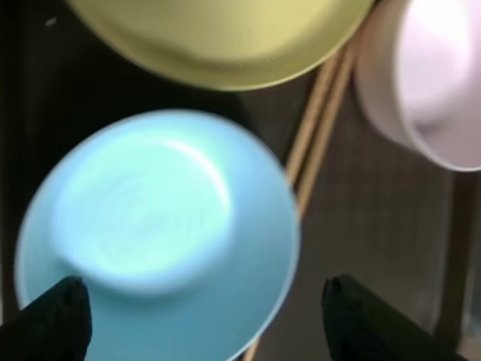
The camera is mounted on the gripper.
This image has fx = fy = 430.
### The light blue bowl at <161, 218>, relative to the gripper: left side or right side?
left

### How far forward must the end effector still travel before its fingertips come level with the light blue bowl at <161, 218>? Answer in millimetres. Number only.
113

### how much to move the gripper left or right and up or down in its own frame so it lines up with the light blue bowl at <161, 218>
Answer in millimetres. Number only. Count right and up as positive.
-21, -59

